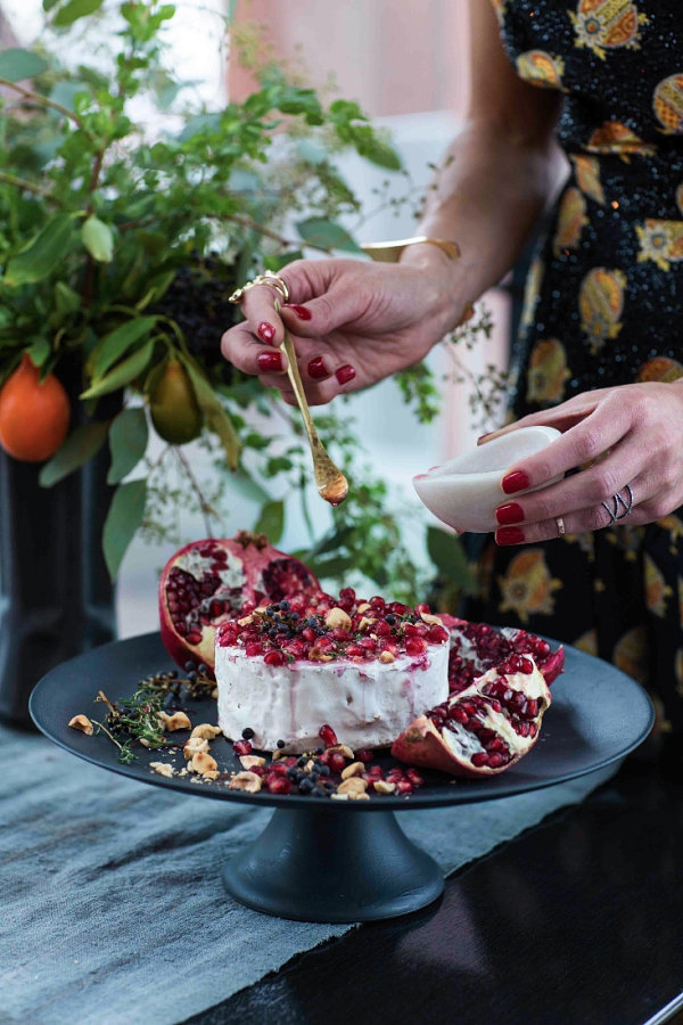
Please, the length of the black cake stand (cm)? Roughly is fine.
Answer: 29 cm
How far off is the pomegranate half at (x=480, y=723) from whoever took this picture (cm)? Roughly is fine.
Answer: 78 cm
